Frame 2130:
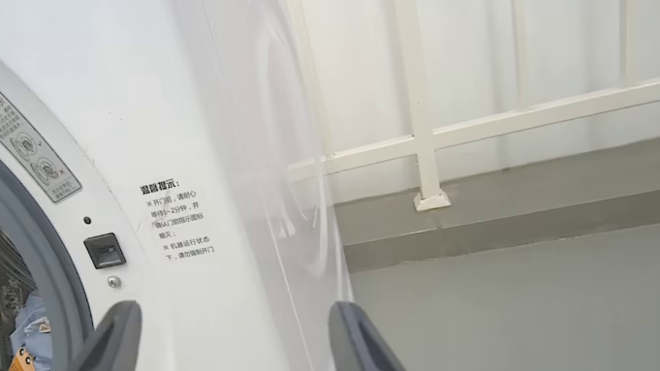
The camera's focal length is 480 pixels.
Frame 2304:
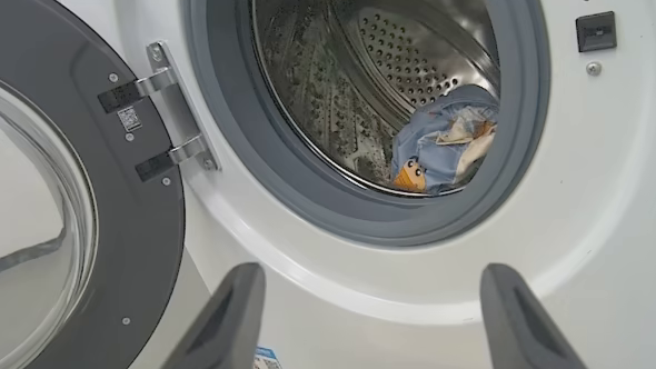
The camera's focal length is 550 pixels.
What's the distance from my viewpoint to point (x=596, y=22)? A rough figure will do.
The depth is 31 centimeters.
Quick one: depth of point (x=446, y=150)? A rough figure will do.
Roughly 52 centimeters from the viewpoint.
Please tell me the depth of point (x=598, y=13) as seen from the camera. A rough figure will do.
Its depth is about 31 centimeters.
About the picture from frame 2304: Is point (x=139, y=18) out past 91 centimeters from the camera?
no
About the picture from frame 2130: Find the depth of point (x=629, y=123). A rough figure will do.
Roughly 114 centimeters.
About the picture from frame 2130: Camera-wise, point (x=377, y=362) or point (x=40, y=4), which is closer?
Point (x=377, y=362) is in front.
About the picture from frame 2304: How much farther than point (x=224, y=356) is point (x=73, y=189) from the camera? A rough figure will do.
by 41 centimeters
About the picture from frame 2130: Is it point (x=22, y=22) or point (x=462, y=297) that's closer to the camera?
Point (x=22, y=22) is closest.
